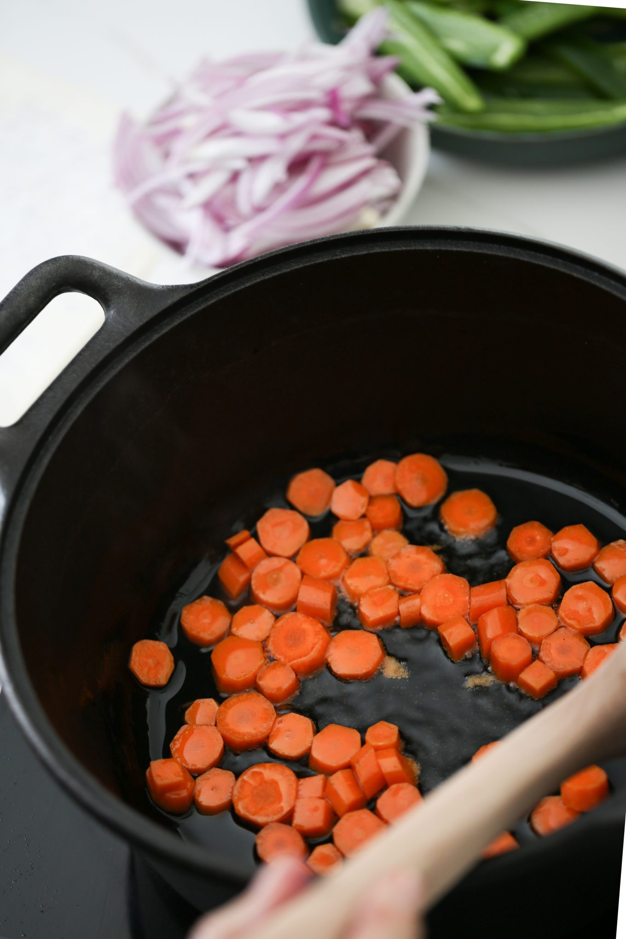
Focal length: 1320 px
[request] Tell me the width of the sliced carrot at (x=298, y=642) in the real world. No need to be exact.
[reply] 2cm.
